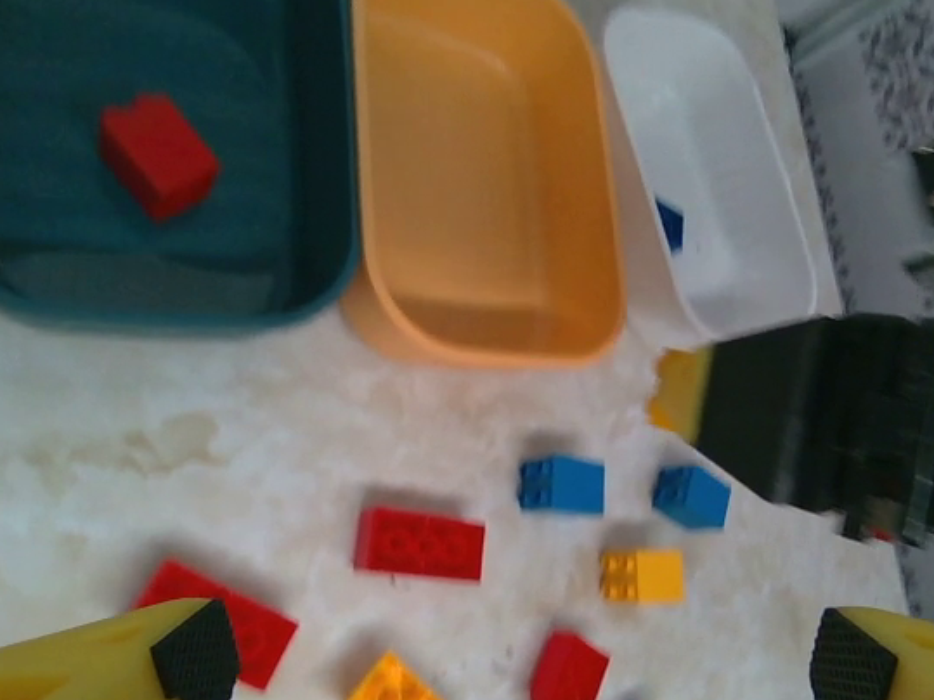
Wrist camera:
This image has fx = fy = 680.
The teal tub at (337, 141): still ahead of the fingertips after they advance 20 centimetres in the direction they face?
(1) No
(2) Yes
2
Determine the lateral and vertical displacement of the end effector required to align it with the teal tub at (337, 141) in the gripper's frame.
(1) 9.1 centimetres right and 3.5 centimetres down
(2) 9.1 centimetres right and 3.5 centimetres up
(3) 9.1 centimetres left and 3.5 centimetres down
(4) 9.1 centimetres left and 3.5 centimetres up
4
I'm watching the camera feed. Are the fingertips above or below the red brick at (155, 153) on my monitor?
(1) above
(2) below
2
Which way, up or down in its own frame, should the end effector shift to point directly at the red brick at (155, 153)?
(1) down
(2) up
2
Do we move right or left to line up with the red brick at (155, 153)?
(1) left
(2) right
1
